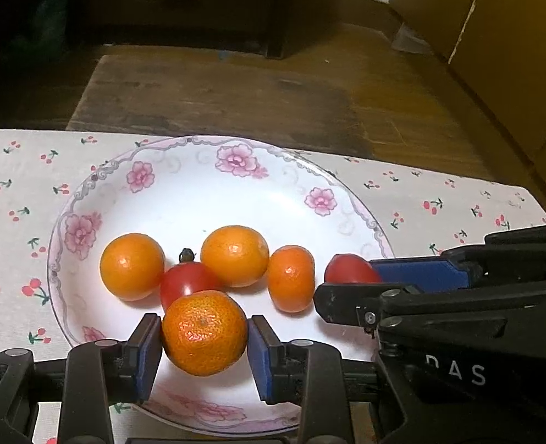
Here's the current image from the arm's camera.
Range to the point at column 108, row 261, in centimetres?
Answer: 18.4
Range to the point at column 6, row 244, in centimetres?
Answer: 20.7
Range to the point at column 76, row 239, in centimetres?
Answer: 19.6
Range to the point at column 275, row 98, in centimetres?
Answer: 39.7
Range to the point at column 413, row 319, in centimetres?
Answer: 11.9
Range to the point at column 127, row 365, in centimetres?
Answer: 10.2
